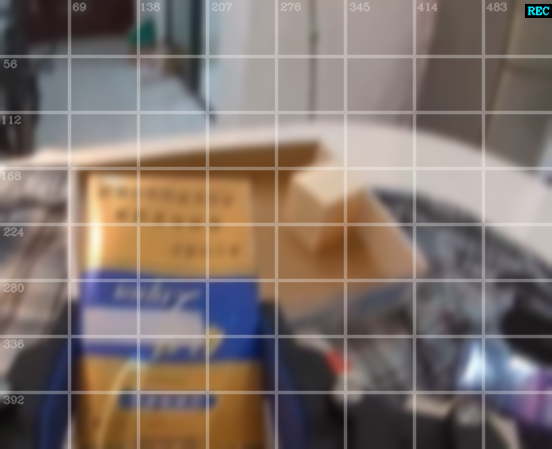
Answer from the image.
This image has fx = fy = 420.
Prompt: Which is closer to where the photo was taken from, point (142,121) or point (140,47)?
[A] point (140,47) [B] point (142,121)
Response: B

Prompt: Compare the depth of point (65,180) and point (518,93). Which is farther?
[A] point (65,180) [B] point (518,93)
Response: B

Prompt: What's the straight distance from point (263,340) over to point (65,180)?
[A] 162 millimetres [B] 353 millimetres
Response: B

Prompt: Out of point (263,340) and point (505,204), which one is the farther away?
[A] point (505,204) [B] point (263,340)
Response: A

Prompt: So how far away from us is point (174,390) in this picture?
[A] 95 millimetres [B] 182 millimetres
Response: A

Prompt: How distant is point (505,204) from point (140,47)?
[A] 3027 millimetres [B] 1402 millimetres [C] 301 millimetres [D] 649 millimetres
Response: A

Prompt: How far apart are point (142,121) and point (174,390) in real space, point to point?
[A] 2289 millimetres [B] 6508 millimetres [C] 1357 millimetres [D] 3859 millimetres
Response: A

